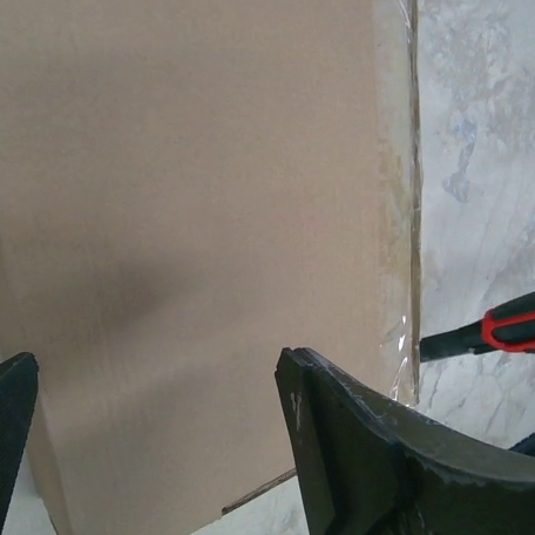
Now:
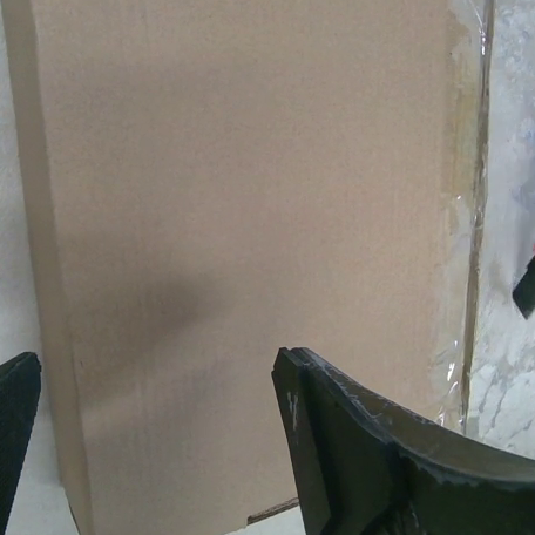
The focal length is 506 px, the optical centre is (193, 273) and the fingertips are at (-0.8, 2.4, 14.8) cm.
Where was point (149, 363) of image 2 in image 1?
[110, 361]
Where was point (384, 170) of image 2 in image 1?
[323, 162]
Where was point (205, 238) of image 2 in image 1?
[157, 231]
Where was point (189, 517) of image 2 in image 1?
[168, 517]
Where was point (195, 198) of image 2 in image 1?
[142, 192]
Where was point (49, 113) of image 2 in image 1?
out of view
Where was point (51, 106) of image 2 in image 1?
out of view
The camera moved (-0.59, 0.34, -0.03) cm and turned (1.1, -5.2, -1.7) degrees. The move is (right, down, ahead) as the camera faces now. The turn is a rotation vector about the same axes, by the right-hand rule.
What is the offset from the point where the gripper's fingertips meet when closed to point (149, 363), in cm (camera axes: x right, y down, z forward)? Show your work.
In image 1: (110, 361)
Lens distortion: small
With the camera's turn undone = (110, 361) rotated by (-1.1, 5.2, 1.7) degrees = (154, 368)
Shift in x = 154 - 149 = 5 px, too small to triangulate
Depth: about 16.7 cm
Right of the camera = (x - centre x) * depth / focal length = (149 - 193) * 16.7 / 506 = -1.5 cm
Down from the camera = (y - centre y) * depth / focal length = (363 - 273) * 16.7 / 506 = 3.0 cm
Offset = (right, down, depth) - fingertips = (-1.5, 3.0, 16.7) - (-0.8, 2.4, 14.8) = (-0.7, 0.6, 1.9) cm
Between the fingers? maybe
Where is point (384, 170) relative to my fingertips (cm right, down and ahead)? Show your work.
In image 1: (323, 162)
Lens distortion: small
With the camera's turn undone = (323, 162) rotated by (-1.1, 5.2, 1.7) degrees = (376, 174)
Shift in x = 376 - 384 = -8 px, too small to triangulate
Depth: about 19.5 cm
Right of the camera = (x - centre x) * depth / focal length = (384 - 193) * 19.5 / 506 = 7.4 cm
Down from the camera = (y - centre y) * depth / focal length = (170 - 273) * 19.5 / 506 = -4.0 cm
Offset = (right, down, depth) - fingertips = (7.4, -4.0, 19.5) - (-0.8, 2.4, 14.8) = (8.2, -6.4, 4.7) cm
Between the fingers? no
